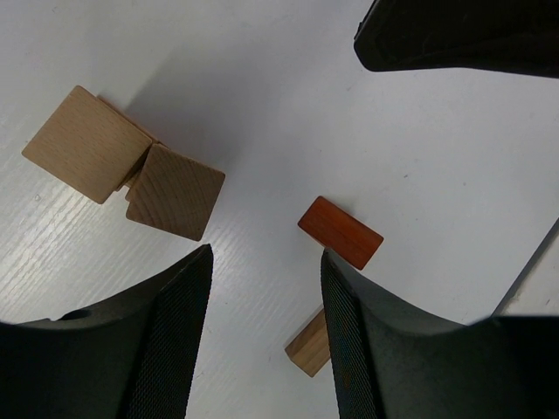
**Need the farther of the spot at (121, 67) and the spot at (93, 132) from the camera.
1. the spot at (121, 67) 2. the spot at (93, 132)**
1

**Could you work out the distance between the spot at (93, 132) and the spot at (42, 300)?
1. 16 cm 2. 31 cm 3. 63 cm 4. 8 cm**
1

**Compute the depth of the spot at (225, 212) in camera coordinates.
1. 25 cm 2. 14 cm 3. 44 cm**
1

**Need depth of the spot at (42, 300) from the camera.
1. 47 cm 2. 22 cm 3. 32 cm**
2

